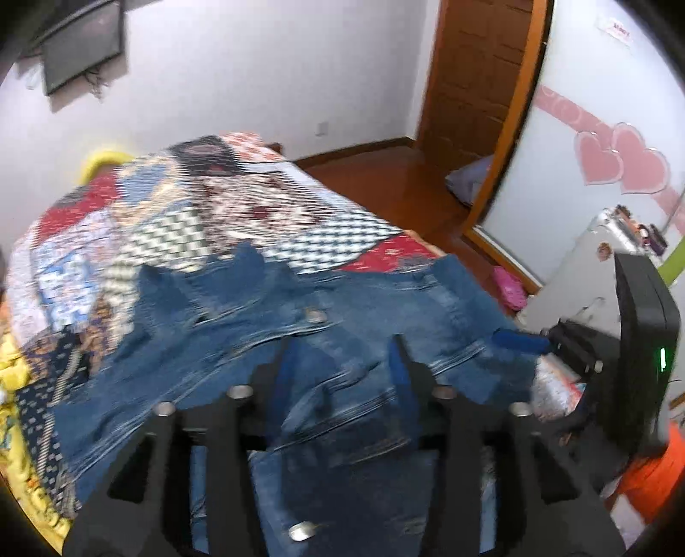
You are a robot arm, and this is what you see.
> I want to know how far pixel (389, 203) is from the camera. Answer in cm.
139.5 centimeters.
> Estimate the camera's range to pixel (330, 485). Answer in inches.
6.7 inches.
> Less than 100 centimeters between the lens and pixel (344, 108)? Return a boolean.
False
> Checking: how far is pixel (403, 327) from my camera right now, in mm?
277 millimeters.
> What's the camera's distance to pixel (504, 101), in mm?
1137 millimeters.
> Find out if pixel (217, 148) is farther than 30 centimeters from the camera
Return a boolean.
True
